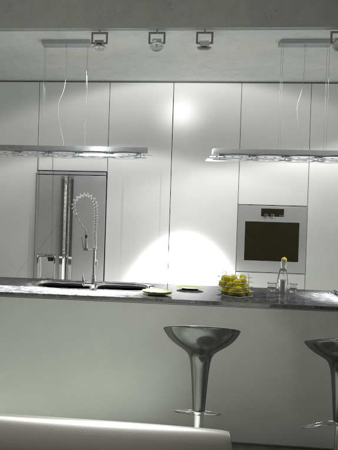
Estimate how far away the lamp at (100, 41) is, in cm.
405.9
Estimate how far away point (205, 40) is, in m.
3.94
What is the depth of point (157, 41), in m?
3.95
